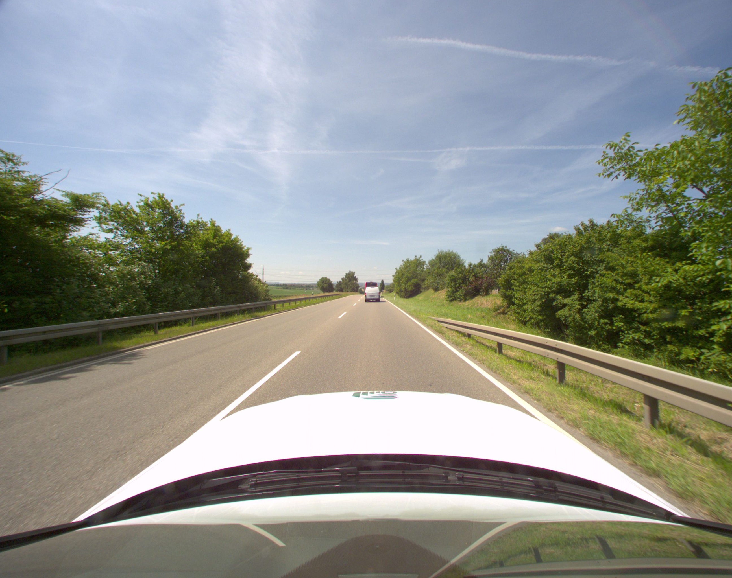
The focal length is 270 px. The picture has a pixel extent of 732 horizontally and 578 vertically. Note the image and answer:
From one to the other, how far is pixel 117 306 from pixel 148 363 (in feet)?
21.9

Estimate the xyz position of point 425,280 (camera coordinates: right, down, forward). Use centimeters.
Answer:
(941, -121, 4713)

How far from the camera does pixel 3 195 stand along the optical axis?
714 cm

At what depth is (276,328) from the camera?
10.9 m

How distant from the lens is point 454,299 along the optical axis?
2464 centimetres

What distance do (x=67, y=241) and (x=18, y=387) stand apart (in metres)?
10.0

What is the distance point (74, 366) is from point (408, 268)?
50.7 meters

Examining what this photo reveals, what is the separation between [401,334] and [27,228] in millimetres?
11356

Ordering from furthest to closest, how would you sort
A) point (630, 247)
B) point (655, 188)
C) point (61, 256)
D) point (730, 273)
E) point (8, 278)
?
point (61, 256), point (8, 278), point (630, 247), point (655, 188), point (730, 273)

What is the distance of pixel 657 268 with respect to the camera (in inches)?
238

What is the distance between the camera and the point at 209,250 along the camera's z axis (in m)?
17.3

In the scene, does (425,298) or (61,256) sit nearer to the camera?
(61,256)

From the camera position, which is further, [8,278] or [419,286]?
[419,286]

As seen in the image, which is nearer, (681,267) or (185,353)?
(681,267)

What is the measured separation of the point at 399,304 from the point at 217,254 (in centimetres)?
1448

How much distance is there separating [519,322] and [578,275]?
13.3ft

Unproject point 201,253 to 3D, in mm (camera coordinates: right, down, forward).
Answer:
(-10165, -2021, 16395)

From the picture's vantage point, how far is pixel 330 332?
32.1 feet

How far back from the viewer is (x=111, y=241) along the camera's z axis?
1312 cm

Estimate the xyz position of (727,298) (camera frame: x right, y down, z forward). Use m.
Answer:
(7.26, 0.22, 5.58)

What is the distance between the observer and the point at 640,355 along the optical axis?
689 centimetres

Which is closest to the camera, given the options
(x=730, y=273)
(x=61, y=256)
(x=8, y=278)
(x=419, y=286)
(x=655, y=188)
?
(x=730, y=273)

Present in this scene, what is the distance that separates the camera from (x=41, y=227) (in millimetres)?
8914
